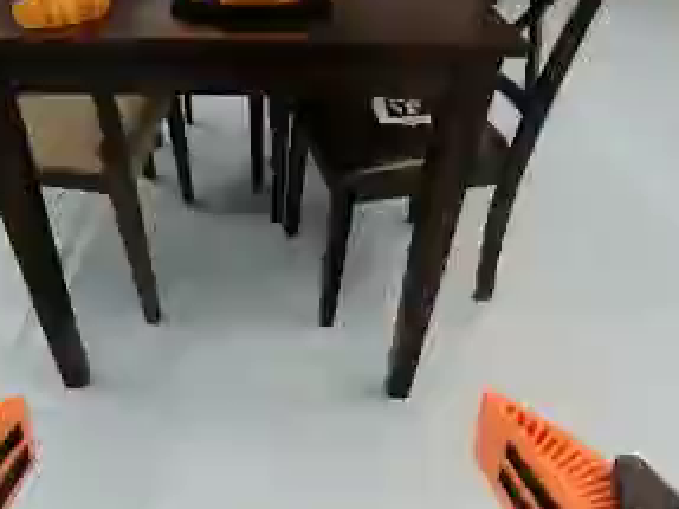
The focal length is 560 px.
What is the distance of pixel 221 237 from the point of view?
156.4 centimetres

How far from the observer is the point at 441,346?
4.334 feet

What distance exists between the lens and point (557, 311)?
145.3cm

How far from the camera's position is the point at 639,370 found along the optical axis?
132.1cm

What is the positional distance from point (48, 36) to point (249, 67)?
26.0cm

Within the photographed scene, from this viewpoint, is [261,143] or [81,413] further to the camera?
[261,143]

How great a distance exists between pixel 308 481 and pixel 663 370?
2.721 feet

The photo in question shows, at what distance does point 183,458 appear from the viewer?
3.366ft

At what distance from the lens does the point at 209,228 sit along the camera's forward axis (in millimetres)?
1594

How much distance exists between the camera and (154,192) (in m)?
1.720

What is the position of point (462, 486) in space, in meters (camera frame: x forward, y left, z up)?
(1.055, -0.222, -0.427)

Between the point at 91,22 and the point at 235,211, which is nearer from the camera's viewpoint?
the point at 91,22

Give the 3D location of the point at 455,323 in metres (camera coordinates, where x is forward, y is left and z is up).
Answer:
(1.387, -0.268, -0.166)

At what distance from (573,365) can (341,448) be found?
22.25 inches

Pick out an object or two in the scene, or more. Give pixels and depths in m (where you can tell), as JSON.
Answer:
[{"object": "dark table", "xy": [259, 58], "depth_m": 0.744}, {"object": "dark chair", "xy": [578, 27]}, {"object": "golden croissant", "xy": [62, 8], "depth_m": 0.714}]

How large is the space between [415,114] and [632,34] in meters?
2.553

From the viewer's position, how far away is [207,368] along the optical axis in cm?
119.9

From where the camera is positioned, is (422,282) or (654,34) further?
(654,34)
